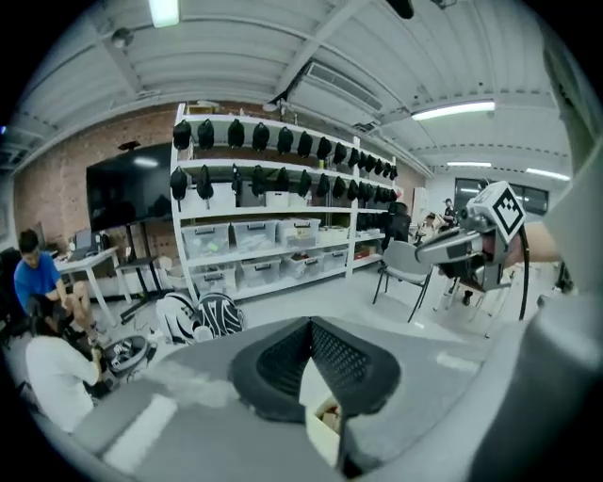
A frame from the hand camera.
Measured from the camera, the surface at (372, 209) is 192 cm away.
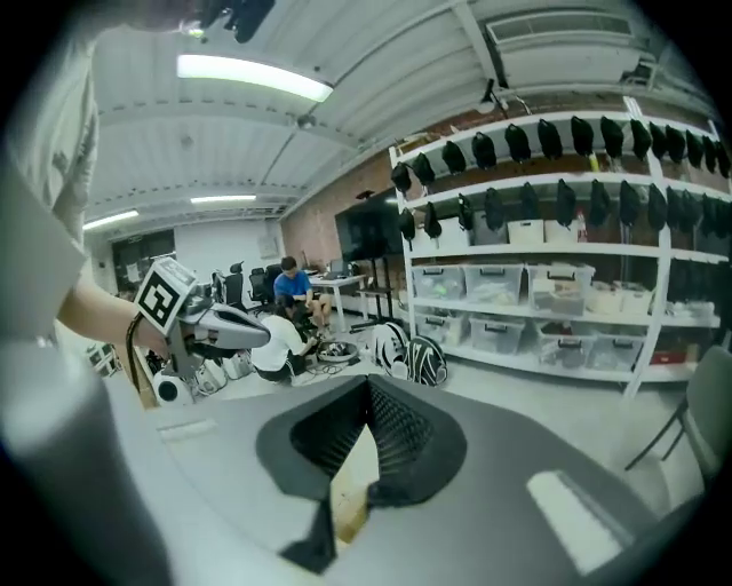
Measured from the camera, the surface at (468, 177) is 140 cm away.
